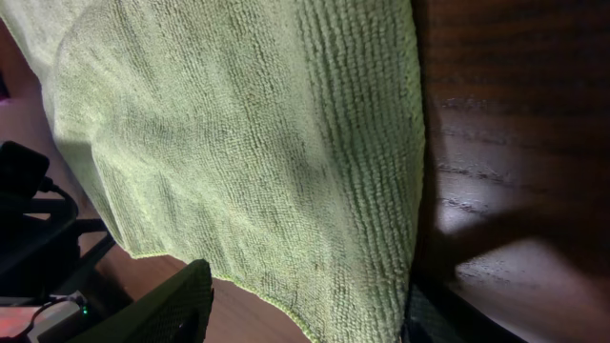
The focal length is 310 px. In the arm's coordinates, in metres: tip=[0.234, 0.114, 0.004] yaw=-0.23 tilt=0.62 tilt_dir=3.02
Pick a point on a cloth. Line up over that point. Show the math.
Cloth: pixel (233, 105)
Spot straight below the gripper: (324, 259)
Gap right in the image ≈ -0.045 m
Gap up in the image ≈ 0.044 m
Image right, in the arm's axes = (cos(yaw), sin(yaw)) = (cos(-0.23), sin(-0.23)) = (0.974, -0.228)
Image up, in the arm's axes = (-sin(yaw), cos(yaw)) = (0.228, 0.974)
Move = gap right * image right + gap up * image up = -0.045 * (0.974, -0.228) + 0.044 * (0.228, 0.974) = (-0.034, 0.053) m
New position = tip + move = (0.234, 0.114) + (-0.034, 0.053) = (0.200, 0.167) m
Distance to move = sqrt((-0.034)^2 + 0.053^2) = 0.063 m
Lined up before moving (within 0.02 m)? 0.063 >= 0.02, so no
